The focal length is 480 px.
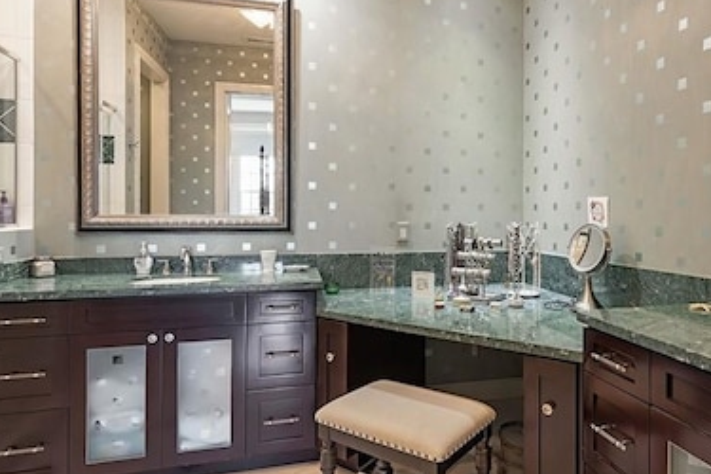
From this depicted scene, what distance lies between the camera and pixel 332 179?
2.92m

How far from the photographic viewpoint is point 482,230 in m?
3.05

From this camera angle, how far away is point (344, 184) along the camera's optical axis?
115 inches

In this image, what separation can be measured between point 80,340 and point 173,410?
20.0 inches

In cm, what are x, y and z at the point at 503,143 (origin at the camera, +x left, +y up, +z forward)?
(-99, 62, 304)

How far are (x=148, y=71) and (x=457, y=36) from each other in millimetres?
1796

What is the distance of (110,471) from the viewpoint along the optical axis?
240 centimetres

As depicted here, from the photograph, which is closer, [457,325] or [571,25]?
[457,325]

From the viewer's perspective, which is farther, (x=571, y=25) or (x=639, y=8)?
(x=571, y=25)

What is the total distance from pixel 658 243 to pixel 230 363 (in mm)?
2018

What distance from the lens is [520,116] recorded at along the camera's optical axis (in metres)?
3.04

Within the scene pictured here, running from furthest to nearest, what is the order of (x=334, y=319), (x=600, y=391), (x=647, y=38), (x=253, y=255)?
(x=253, y=255)
(x=334, y=319)
(x=647, y=38)
(x=600, y=391)

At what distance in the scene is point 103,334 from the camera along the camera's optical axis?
2.38m

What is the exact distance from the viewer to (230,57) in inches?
111

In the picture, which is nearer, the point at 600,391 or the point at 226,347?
the point at 600,391

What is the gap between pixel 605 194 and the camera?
84.9 inches

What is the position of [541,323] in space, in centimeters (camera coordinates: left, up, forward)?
(-79, -36, 193)

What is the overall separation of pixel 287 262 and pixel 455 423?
1.51 metres

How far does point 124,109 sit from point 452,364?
239 cm

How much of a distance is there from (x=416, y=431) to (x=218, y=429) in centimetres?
119

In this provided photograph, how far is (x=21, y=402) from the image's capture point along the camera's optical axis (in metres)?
2.35

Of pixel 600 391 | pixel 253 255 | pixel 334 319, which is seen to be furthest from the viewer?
pixel 253 255

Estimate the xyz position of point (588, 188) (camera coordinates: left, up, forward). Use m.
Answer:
(-1.20, 0.25, 2.29)
